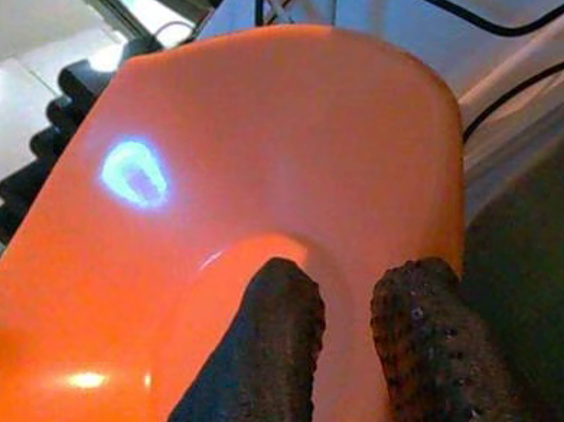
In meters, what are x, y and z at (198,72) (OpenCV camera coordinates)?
(-0.032, -0.054, 0.227)

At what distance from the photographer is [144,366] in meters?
0.23

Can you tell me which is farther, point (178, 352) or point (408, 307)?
point (178, 352)

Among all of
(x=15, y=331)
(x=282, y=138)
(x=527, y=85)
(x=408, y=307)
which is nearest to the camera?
(x=408, y=307)

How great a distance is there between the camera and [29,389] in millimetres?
227

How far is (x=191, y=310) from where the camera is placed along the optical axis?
226mm

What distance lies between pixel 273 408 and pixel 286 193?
0.15 meters

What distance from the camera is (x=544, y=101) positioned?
42.1cm

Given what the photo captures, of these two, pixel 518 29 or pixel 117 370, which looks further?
pixel 518 29

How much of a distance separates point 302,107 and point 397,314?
0.12 meters

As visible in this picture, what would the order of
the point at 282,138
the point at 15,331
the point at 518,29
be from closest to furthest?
the point at 282,138 < the point at 15,331 < the point at 518,29

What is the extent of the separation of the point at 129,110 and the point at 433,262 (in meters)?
0.18

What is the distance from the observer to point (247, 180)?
0.22 meters

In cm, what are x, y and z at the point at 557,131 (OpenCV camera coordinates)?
(18.5, -5.3, 37.9)

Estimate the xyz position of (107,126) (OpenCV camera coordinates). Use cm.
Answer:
(-7.5, -3.6, 25.1)

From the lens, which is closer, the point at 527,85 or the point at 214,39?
the point at 214,39

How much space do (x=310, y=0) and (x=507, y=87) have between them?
6.94 inches

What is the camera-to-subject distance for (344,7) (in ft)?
1.60

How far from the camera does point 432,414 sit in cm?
6.7

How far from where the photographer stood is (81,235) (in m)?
0.25

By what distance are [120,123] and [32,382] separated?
112 millimetres

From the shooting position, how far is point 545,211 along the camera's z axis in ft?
1.25

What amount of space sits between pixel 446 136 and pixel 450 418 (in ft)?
0.27
